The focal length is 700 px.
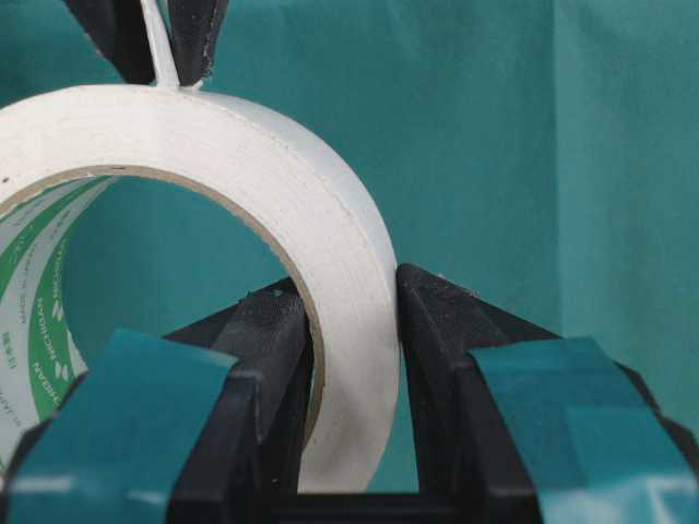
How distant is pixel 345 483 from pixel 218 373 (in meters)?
0.07

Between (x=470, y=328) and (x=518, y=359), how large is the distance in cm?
1.7

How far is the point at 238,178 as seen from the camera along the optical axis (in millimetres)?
125

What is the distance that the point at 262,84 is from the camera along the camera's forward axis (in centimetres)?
29.0

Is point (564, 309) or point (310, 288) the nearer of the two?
point (310, 288)

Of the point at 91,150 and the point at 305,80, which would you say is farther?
the point at 305,80

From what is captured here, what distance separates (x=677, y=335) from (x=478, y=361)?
246 millimetres

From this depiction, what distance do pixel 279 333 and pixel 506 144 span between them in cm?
21.0

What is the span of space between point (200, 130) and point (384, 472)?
8.58 inches

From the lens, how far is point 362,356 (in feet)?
0.44

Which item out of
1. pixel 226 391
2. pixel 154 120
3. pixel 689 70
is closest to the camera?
pixel 226 391

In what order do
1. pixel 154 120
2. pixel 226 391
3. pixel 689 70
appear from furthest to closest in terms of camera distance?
1. pixel 689 70
2. pixel 154 120
3. pixel 226 391

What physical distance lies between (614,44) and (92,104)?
0.775ft

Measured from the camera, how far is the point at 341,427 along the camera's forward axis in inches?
5.52

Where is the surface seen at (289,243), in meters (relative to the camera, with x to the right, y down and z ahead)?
(-0.009, -0.003, 0.129)

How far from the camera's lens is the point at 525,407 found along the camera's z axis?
8.1cm

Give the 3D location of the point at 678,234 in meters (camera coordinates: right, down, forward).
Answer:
(0.146, -0.010, 0.295)

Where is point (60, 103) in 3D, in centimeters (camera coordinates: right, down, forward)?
(-4.9, -2.7, 12.2)

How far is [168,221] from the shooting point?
11.66 inches

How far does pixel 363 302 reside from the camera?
13.2cm

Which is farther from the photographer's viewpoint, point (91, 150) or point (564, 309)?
point (564, 309)

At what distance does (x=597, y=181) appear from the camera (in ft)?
0.96

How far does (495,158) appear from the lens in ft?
0.96
